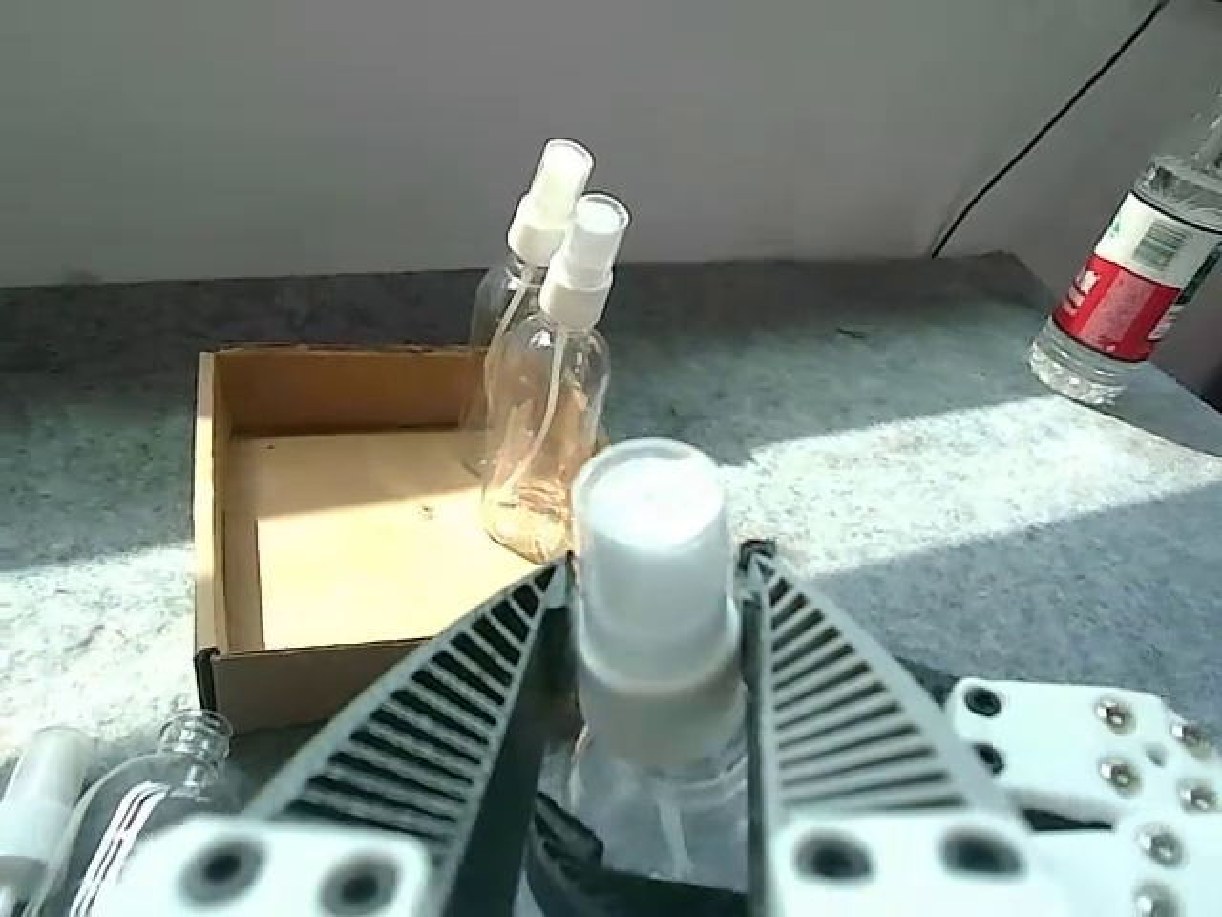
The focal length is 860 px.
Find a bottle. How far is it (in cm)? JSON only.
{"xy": [1156, 253], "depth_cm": 49.9}
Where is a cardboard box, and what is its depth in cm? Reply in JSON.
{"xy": [346, 549], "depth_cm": 33.4}
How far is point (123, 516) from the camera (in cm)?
32.6
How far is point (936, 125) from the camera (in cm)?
60.6
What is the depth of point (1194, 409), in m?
0.59
